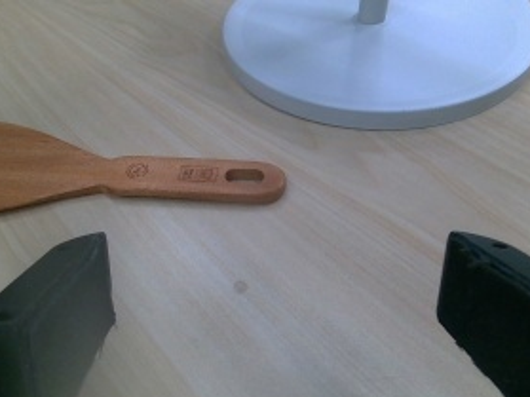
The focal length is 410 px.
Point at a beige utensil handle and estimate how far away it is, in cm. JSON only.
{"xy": [228, 181], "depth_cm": 21.0}
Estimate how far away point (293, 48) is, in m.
0.273
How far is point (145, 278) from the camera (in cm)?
19.0
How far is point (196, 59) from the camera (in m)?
0.295
